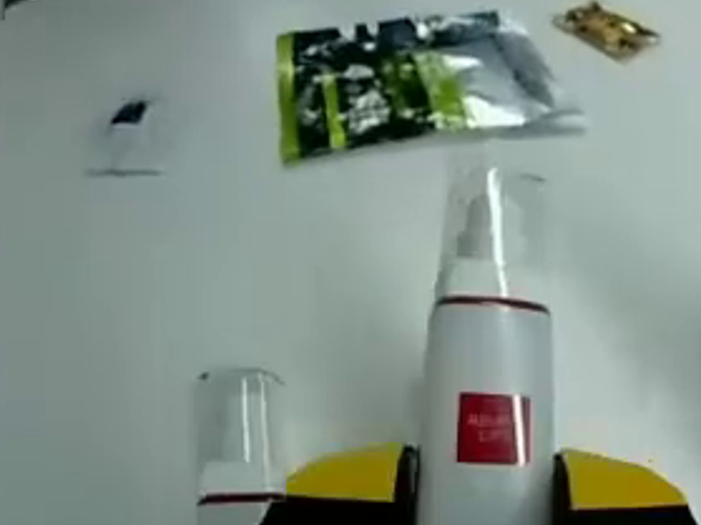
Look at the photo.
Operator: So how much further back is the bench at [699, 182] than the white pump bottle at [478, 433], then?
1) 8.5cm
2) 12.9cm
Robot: 2
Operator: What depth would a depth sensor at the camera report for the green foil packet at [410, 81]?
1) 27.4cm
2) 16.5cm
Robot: 1
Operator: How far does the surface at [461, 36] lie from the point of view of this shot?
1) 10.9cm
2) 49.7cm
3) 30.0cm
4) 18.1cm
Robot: 3
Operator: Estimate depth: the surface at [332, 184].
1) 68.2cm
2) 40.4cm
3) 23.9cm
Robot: 3
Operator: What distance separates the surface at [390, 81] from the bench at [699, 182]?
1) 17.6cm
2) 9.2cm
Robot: 1
